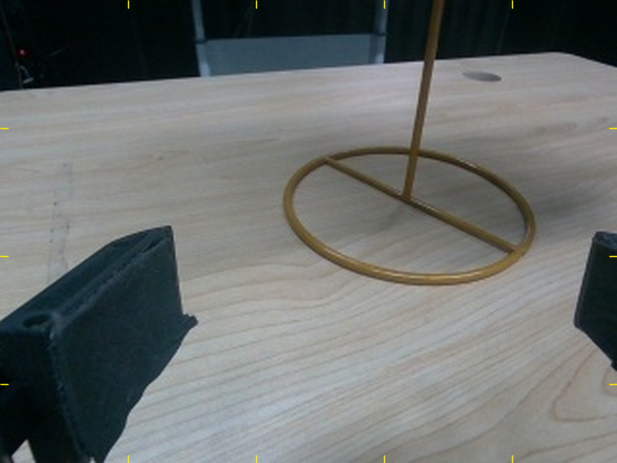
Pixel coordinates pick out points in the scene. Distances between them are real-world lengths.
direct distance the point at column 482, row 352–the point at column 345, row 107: 310 millimetres
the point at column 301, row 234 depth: 241 millimetres
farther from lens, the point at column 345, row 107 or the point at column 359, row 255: The point at column 345, row 107
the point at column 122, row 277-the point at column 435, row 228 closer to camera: The point at column 122, row 277
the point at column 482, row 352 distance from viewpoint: 175 millimetres
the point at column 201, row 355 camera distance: 176 millimetres
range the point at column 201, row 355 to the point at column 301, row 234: 91 millimetres
